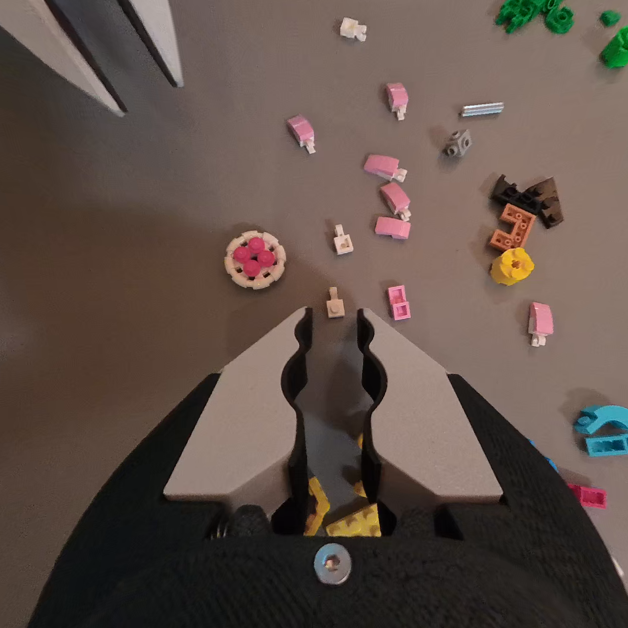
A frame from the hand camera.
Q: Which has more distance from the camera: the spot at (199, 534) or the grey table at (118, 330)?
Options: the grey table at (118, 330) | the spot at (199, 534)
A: the grey table at (118, 330)
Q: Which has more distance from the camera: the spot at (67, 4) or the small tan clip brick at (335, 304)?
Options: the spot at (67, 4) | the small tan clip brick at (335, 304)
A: the spot at (67, 4)
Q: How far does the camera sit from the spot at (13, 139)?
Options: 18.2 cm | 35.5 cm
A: 18.2 cm
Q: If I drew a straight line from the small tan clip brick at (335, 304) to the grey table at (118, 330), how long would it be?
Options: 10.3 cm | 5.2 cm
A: 10.3 cm
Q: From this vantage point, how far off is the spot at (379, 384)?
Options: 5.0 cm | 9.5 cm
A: 9.5 cm
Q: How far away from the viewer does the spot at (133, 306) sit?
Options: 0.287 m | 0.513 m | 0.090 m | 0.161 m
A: 0.161 m
